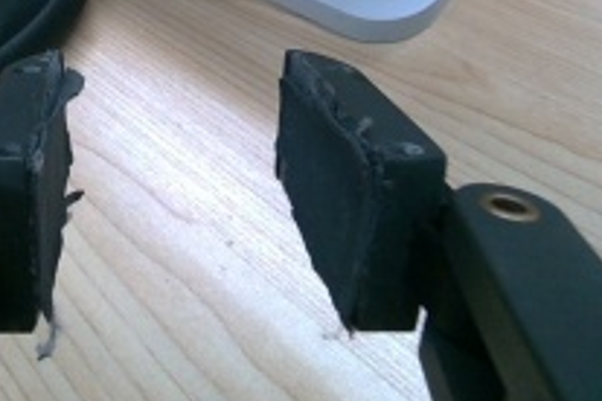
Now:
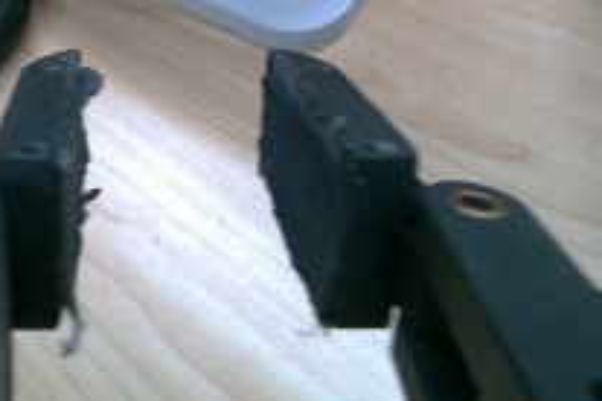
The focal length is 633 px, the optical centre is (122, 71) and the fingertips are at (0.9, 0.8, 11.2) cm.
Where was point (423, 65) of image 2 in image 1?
[523, 59]
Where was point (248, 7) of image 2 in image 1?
out of view
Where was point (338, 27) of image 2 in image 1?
[429, 16]
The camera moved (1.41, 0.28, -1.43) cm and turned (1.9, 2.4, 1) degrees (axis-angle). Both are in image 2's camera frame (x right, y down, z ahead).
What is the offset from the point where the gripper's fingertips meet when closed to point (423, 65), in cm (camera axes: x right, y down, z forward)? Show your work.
Match in image 1: (523, 59)
Lens distortion: small
With the camera's turn undone = (523, 59) rotated by (-1.9, -2.4, -1) degrees = (487, 73)
Parallax in x = 487 - 423 = 64 px
Pixels from centre = 487 - 122 = 365 px
Depth = (focal length * move right - pixels from centre * move ahead) / parallax = (633 * 1.41 - 365 * (-1.43)) / 64 = (892.53 - (-521.95)) / 64 = 1414.48 / 64 = 22.1 cm
Right of the camera = (x - centre x) * depth / focal length = (423 - 122) * 22.1 / 633 = 10.5 cm
Down from the camera = (y - centre y) * depth / focal length = (65 - 71) * 22.1 / 633 = -0.2 cm
From the fingertips = (right, down, depth) - fingertips = (10.5, -0.2, 22.1) - (0.9, 0.8, 11.2) = (9.6, -1.0, 10.9) cm
Between the fingers? no
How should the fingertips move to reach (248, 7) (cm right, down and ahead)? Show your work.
Match in image 1: out of view, so can't triangulate
Estimated depth ~ 23.3 cm
Right of the camera = (x - centre x) * depth / focal length = (248 - 122) * 23.3 / 633 = 4.6 cm
Down from the camera = (y - centre y) * depth / focal length = (7 - 71) * 23.3 / 633 = -2.4 cm
From the fingertips = (right, down, depth) - fingertips = (4.6, -2.4, 23.3) - (0.9, 0.8, 11.2) = (3.7, -3.2, 12.1) cm
Between the fingers? no
